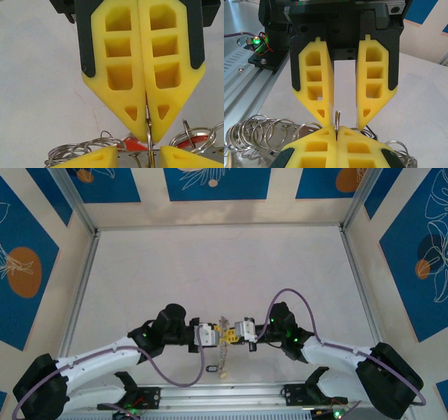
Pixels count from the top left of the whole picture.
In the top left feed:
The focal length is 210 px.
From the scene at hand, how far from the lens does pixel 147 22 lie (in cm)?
8.4

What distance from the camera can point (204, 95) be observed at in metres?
0.234

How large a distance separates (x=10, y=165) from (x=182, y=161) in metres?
0.303

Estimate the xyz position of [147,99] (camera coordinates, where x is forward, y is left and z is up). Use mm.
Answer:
(86, -15, -6)

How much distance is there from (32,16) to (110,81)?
1.689ft

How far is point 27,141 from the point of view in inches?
12.66

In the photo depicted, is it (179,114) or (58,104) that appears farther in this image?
(58,104)

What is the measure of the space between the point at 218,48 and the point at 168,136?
0.133 meters

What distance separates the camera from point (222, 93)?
0.738ft

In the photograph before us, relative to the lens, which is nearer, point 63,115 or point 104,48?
point 104,48

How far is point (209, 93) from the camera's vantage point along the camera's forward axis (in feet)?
0.762

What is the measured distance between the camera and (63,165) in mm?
76

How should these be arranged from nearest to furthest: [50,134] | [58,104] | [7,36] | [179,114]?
[179,114] → [50,134] → [58,104] → [7,36]

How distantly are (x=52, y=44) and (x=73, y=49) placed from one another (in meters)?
0.067

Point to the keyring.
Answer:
[149,161]

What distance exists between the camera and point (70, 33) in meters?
0.425

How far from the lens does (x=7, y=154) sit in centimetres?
32.5

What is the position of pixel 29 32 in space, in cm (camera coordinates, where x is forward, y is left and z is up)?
(49.9, 18.9, 11.9)
